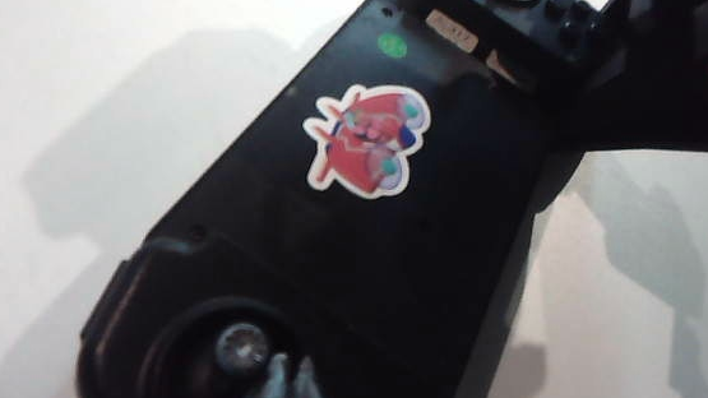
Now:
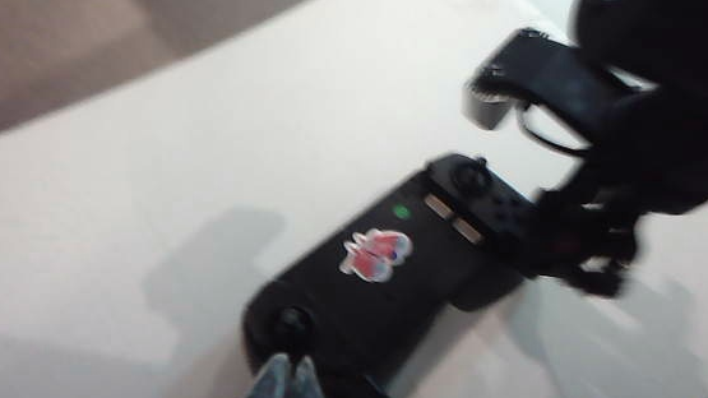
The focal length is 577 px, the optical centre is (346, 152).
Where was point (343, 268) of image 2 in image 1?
[315, 179]
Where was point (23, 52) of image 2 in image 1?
out of view
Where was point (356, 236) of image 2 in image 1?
[324, 105]
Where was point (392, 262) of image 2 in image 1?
[406, 149]
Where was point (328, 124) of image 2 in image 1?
out of view
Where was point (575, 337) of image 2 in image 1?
[669, 224]
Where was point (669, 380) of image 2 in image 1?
out of view
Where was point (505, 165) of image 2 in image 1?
out of view
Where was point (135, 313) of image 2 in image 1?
out of view
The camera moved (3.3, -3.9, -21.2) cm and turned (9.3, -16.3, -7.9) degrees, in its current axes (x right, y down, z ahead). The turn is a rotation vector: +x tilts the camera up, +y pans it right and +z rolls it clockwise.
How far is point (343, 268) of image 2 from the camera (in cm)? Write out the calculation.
Same point in image 1: (315, 179)
Lens distortion: small
Corrected for the turn = (315, 179) rotated by (-9.3, 16.3, 7.9) degrees = (472, 284)
Shift in x = 472 - 343 = 129 px
Pixels from centre = 472 - 346 = 126 px
Depth = (focal length × move right - pixels from centre × move ahead) / shift = (577 × 3.3 - 126 × (-21.2)) / 129 = (1904.1 - (-2671.2)) / 129 = 4575.3 / 129 = 35.5 cm
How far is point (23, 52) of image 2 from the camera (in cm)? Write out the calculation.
Same point in image 1: out of view, so can't triangulate
Depth ≈ 127.8 cm
